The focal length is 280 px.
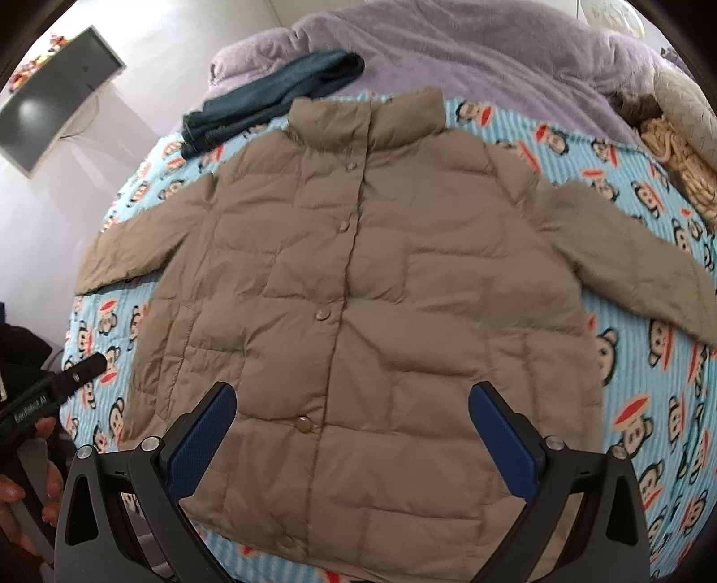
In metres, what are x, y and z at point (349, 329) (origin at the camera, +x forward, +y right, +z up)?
(0.264, -0.002, -0.023)

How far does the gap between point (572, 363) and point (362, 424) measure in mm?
214

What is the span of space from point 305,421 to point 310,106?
0.41 metres

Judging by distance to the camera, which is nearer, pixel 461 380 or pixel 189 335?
pixel 461 380

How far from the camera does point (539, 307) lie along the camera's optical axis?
0.732ft

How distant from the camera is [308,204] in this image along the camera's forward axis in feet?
0.95

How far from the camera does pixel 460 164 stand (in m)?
0.28

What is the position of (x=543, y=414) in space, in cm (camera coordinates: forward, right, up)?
(19.7, 17.9, -10.1)

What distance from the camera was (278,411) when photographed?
247mm

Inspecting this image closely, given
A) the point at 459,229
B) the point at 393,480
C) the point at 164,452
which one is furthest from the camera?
the point at 459,229

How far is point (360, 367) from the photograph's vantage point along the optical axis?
248 mm

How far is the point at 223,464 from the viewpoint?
244 millimetres

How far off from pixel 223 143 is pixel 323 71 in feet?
0.83

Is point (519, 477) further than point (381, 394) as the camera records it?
No

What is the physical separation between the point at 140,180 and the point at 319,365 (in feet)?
2.13

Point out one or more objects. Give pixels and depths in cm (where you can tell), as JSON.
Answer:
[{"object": "tan quilted puffer jacket", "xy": [359, 291], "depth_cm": 26.9}, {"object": "knitted throw", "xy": [672, 148]}, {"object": "blue monkey-print blanket", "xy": [650, 381]}, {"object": "purple bedspread", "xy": [493, 49]}, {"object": "monitor", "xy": [58, 89]}]

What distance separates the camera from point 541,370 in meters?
0.21

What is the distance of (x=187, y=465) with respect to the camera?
66 mm
